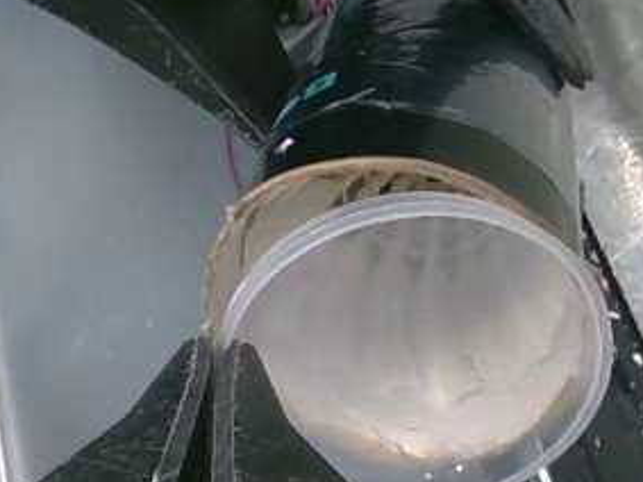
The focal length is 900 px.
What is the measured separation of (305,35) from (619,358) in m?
0.282

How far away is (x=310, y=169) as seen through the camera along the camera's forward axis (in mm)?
160

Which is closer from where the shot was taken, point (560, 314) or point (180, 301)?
point (560, 314)

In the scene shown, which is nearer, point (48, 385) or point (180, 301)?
point (180, 301)

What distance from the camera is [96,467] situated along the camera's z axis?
0.294 ft

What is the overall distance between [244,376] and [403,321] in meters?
0.051

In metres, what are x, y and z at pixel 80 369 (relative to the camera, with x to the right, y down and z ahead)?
(-0.182, 0.097, 0.662)

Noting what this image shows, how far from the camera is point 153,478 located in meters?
0.087

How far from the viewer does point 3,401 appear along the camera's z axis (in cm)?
72.4

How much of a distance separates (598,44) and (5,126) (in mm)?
536

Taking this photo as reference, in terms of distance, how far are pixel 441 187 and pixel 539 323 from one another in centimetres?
3.3

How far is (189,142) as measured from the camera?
0.619m

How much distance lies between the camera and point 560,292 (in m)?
0.161

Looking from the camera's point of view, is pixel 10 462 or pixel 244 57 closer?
pixel 244 57

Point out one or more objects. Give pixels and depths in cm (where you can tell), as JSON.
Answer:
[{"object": "clear plastic lid", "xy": [426, 355]}, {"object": "tube", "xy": [439, 71], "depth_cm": 17.9}]

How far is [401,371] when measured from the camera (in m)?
0.170

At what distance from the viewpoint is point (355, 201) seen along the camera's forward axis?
15.6cm

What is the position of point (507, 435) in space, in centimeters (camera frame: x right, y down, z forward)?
(3.5, 3.6, 17.0)
